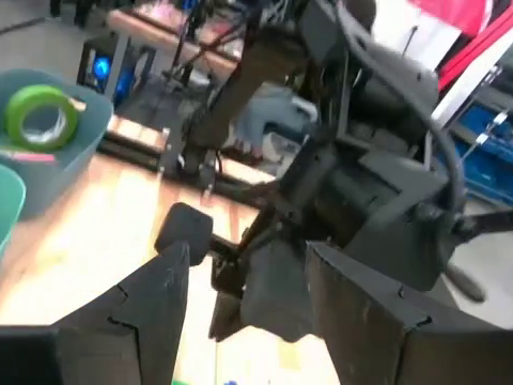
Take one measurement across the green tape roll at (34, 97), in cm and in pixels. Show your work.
Real size ≈ 11.7 cm
Edge pixels: (5, 118), (77, 118)
Size in pixels = 77 − 5 = 72 px
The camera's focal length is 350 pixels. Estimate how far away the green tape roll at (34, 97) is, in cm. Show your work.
Distance from the camera = focal length × real size / size in pixels = 350 × 11.7 / 72 = 56.9 cm
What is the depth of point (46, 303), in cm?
41.4
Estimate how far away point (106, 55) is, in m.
2.24
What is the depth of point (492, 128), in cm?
401.0
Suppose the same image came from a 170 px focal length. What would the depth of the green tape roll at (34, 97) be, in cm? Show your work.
Distance from the camera = focal length × real size / size in pixels = 170 × 11.7 / 72 = 27.6 cm
